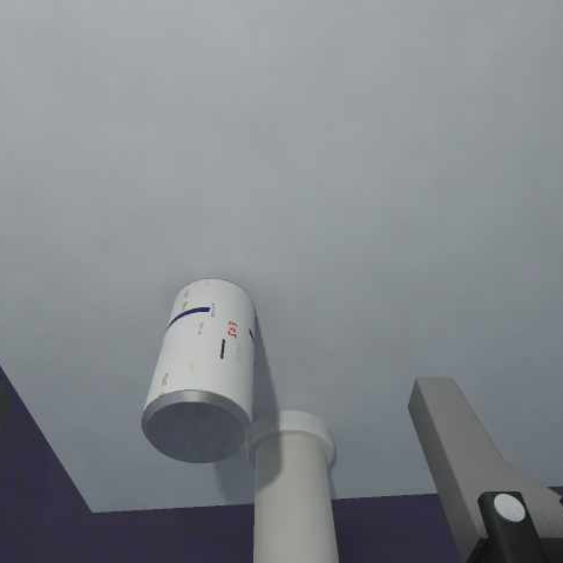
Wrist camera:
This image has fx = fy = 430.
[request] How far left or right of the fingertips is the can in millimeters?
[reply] 20 to the left
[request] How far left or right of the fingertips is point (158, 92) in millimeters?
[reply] 50 to the left
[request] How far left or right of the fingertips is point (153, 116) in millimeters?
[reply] 56 to the left
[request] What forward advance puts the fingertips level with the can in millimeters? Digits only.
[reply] 108
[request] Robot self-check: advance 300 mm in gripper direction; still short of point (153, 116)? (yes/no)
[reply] No.
